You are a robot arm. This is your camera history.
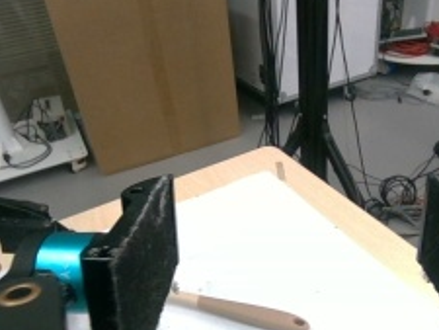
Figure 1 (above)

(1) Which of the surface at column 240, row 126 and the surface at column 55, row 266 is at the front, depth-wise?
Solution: the surface at column 55, row 266
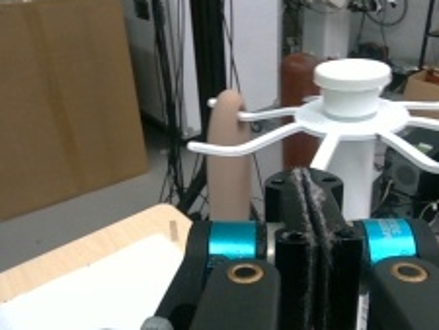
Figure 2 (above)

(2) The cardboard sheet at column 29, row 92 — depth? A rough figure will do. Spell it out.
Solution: one hundred eighty-four centimetres
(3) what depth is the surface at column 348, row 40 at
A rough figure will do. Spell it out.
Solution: three hundred fourteen centimetres
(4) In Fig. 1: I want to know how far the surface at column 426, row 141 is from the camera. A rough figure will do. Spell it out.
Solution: two hundred two centimetres
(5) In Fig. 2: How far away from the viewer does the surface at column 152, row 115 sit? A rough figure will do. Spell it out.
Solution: two hundred fifty-nine centimetres
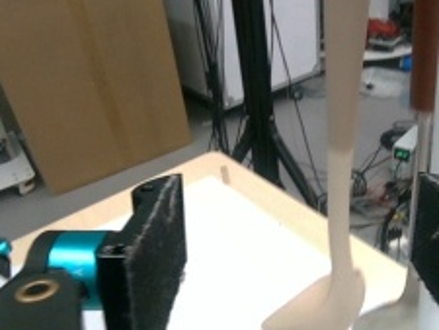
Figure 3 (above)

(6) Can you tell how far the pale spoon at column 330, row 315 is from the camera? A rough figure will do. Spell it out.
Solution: twenty-eight centimetres
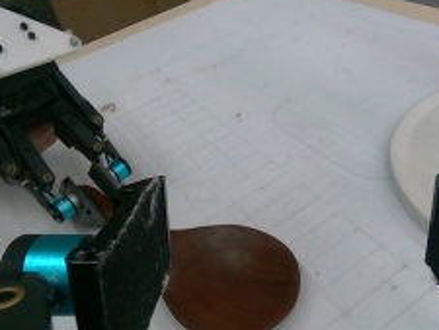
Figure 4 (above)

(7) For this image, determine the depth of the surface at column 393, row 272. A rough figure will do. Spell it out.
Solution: twenty-three centimetres
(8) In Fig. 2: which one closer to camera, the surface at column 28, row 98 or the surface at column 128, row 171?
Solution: the surface at column 28, row 98
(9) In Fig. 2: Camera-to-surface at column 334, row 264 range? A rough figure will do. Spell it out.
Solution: eight centimetres
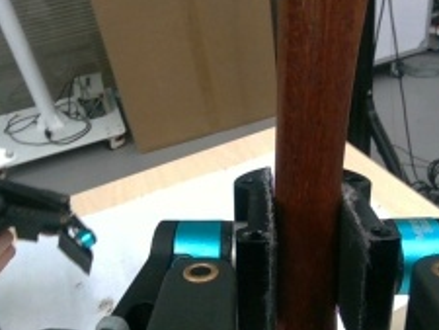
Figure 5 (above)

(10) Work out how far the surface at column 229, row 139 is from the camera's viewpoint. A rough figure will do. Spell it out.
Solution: two hundred five centimetres
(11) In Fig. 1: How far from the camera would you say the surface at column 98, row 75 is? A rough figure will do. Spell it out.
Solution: one hundred ninety centimetres
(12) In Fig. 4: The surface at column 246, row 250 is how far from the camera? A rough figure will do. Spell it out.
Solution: twenty-six centimetres
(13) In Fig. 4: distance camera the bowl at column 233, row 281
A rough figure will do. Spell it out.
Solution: twenty-five centimetres
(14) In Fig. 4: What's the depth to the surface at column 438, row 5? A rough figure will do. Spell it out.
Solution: one hundred ninety-eight centimetres
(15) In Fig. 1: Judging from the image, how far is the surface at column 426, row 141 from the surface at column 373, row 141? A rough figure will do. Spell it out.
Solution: twenty-five centimetres
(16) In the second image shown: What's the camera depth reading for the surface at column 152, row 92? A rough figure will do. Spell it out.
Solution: two hundred forty-eight centimetres
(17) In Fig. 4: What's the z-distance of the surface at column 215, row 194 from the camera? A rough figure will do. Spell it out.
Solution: thirty-two centimetres
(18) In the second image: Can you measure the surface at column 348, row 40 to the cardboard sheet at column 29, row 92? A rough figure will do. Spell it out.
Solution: two hundred twenty-six centimetres
